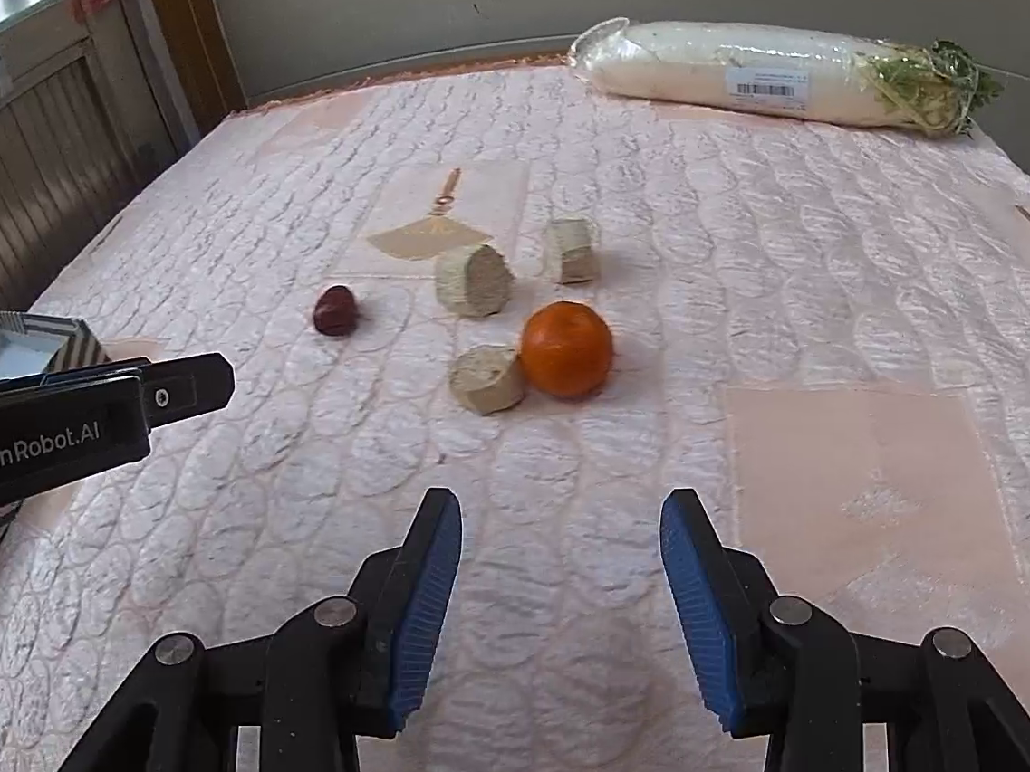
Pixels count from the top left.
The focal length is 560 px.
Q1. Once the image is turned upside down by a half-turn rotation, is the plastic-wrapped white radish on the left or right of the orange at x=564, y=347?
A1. left

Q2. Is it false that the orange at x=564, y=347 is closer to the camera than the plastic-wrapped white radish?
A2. no

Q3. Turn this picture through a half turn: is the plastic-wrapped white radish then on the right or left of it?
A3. left

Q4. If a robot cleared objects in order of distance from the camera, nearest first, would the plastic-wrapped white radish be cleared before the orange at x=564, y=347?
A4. no

